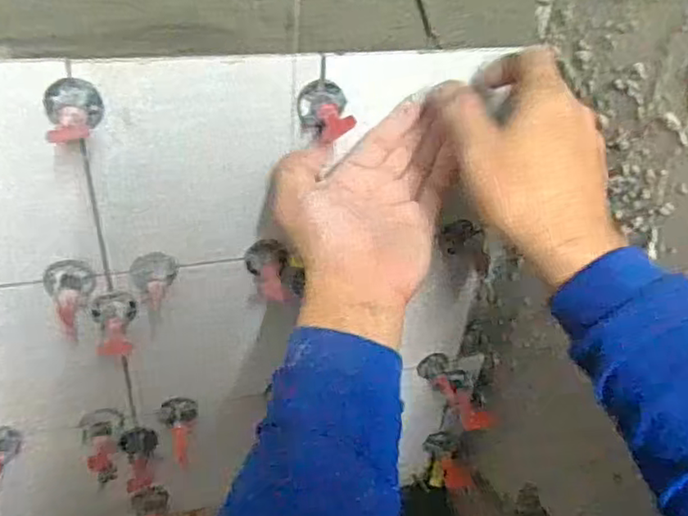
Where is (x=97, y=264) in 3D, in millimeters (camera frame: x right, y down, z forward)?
(-170, 4, 429)

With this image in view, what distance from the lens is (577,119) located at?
13.53 inches

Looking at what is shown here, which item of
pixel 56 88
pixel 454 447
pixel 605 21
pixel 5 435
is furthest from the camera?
pixel 454 447

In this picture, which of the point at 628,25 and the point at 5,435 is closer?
the point at 628,25

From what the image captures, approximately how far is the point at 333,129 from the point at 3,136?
0.648 feet

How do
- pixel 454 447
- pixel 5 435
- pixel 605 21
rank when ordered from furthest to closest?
pixel 454 447 > pixel 5 435 > pixel 605 21

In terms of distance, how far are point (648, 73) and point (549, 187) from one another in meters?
0.122

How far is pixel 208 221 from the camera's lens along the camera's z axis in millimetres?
440

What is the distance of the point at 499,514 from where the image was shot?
60.8 cm

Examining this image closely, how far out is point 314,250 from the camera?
365mm

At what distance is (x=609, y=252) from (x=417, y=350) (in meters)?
0.310

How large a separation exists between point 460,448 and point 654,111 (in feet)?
1.335

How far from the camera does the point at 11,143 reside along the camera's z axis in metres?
0.374

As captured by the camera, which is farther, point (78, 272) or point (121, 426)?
point (121, 426)

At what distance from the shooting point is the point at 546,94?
1.133ft

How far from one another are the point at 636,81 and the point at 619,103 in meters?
0.019

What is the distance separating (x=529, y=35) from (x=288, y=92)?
0.190m

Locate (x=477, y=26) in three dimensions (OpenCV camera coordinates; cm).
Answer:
(9.4, -16.3, 43.9)

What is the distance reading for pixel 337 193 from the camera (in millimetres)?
416

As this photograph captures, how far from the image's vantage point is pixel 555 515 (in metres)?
0.537

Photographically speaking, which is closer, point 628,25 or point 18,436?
point 628,25

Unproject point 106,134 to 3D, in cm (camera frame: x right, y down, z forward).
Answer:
(-14.6, -7.5, 38.0)

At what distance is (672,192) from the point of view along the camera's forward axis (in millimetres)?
368
